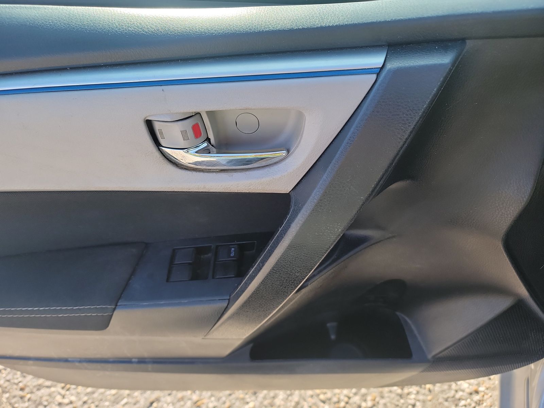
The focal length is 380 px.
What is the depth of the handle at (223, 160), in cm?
38.4
